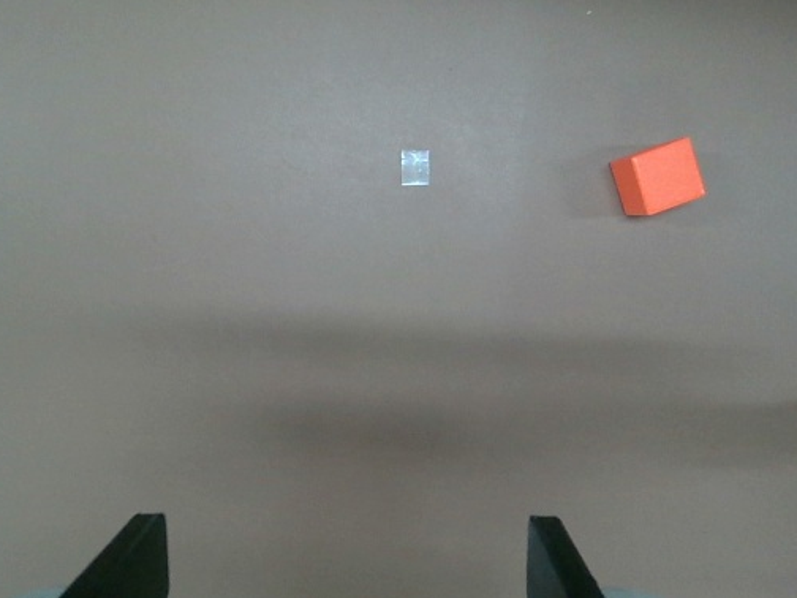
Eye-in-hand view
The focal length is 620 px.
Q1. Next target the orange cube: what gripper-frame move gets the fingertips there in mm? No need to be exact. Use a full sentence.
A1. Relative to the jaws and in their own frame, the orange cube is 224 millimeters to the right, 127 millimeters up and 331 millimeters forward.

